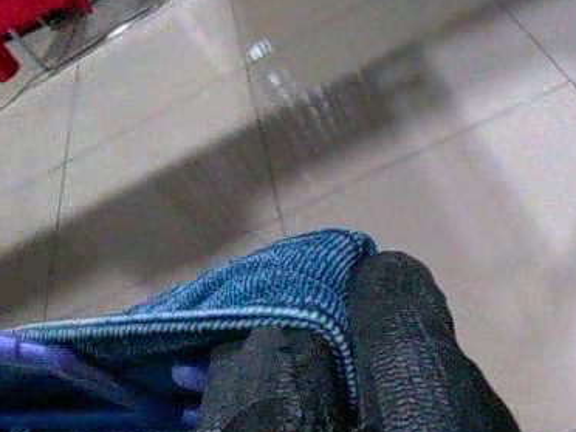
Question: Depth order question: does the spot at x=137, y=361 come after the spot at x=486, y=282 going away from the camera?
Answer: no

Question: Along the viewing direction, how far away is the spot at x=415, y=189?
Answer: 102.2cm

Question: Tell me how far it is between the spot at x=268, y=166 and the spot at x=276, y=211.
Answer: 12.1cm

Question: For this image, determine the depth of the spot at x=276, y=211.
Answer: 113.5cm

